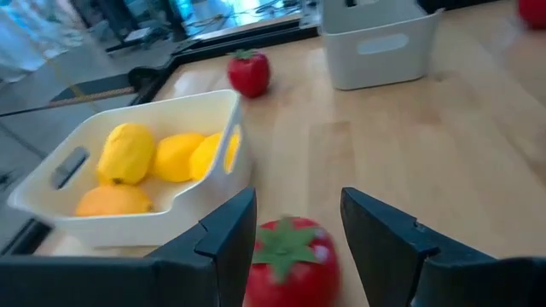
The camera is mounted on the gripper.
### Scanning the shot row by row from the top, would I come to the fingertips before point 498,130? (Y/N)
N

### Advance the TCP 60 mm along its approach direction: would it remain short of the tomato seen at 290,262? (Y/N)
N

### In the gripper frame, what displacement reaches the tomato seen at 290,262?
2 mm left, 51 mm down, 26 mm forward

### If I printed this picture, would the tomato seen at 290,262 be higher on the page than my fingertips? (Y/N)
N

